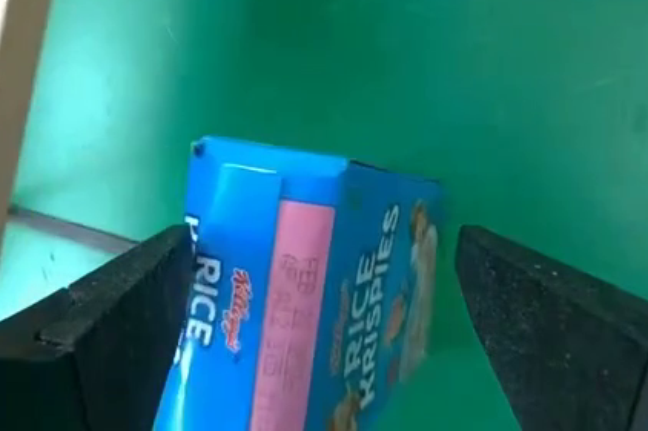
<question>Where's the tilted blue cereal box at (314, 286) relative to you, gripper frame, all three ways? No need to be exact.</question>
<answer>Measured from the fingertips in the gripper frame, the tilted blue cereal box at (314, 286) lies 0.00 m left, 0.00 m down and 0.01 m back.</answer>
